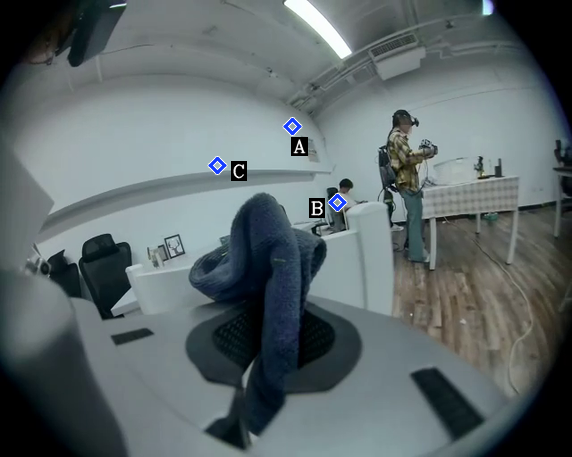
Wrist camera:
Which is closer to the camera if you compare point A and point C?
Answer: point C
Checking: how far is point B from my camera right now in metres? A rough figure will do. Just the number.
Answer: 2.4
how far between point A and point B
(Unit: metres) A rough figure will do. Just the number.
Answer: 1.6
